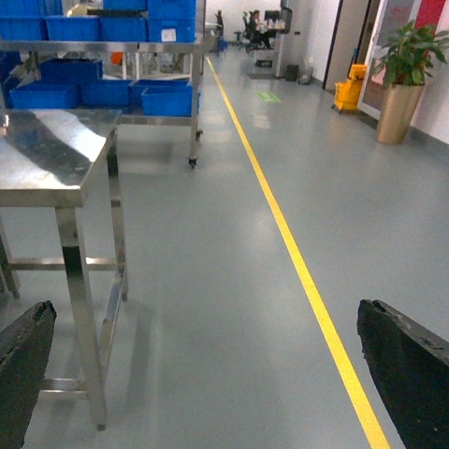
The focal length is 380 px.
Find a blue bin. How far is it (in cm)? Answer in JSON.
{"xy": [56, 32], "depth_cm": 257.6}
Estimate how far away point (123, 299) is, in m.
1.60
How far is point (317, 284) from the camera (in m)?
1.71
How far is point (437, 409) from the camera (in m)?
0.07
